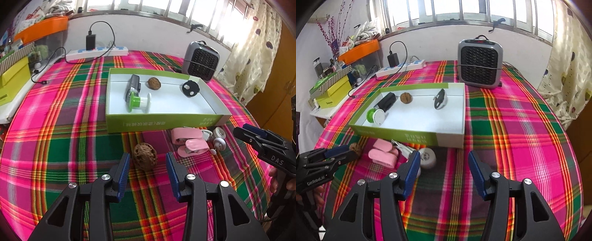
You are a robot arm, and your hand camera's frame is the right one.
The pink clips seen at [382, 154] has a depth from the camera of 150mm.
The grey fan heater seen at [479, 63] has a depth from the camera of 237mm.
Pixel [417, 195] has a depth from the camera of 128mm.
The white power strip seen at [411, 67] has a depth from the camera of 441mm.
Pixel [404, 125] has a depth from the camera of 217mm.
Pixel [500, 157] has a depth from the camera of 154mm.
